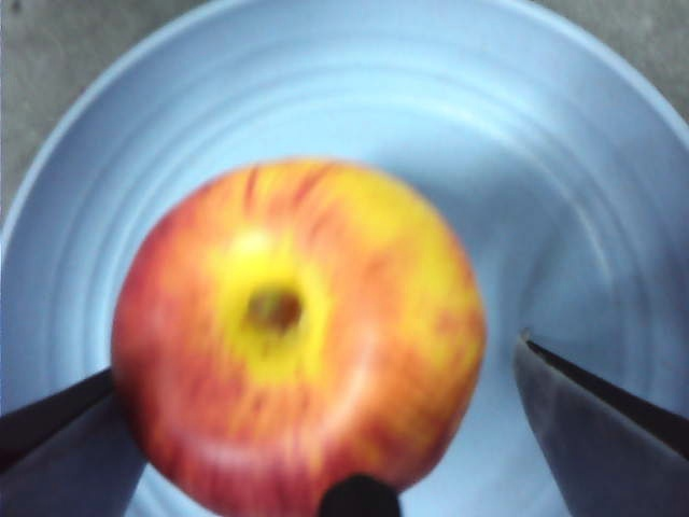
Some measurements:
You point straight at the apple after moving 8 mm to the left and 36 mm up.
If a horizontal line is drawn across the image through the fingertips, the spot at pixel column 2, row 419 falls below it.
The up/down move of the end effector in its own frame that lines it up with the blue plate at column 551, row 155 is 49 mm up.
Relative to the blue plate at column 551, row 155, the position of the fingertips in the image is lower.
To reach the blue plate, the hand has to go right.
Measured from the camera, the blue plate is 139 mm away.
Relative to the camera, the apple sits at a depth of 75 mm.
